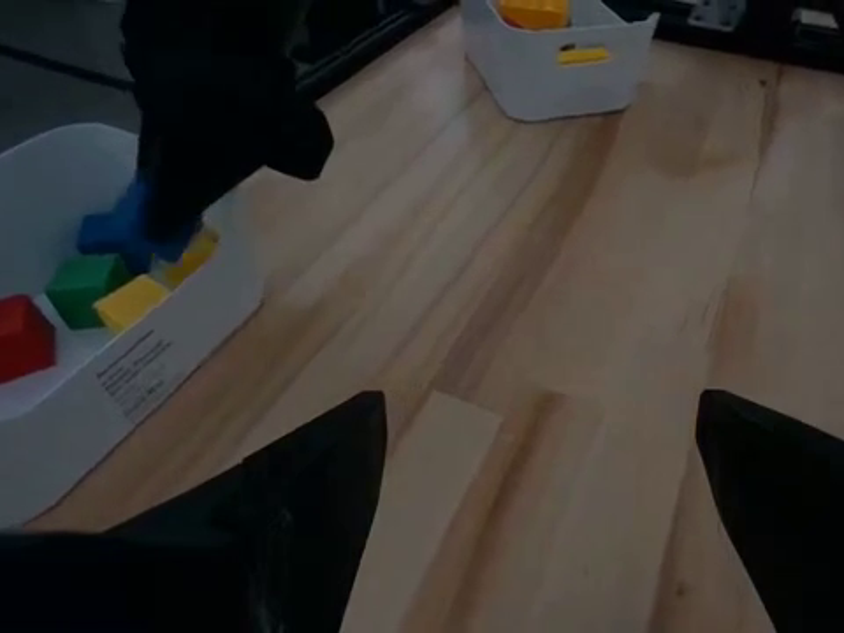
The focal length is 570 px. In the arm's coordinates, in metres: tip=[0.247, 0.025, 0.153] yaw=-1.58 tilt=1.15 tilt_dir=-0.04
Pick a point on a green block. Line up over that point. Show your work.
Green block: at (92, 275)
Going straight down, the gripper lands: below the picture
Offset right in the picture ≈ -0.224 m
Offset up in the picture ≈ 0.171 m
Picture right, in the arm's axes = (cos(yaw), sin(yaw)) = (cos(-1.58), sin(-1.58)) = (-0.009, -1.000)
Picture up, in the arm's axes = (-sin(yaw), cos(yaw)) = (1.000, -0.009)
Move = offset right * picture right + offset up * picture up = -0.224 * (-0.009, -1.000) + 0.171 * (1.000, -0.009) = (0.173, 0.222) m
Goal = tip + move = (0.247, 0.025) + (0.173, 0.222) = (0.420, 0.247) m
Length of the move = sqrt(0.173^2 + 0.222^2) = 0.281 m
Already lined up (within 0.02 m)? 0.281 >= 0.02, so no
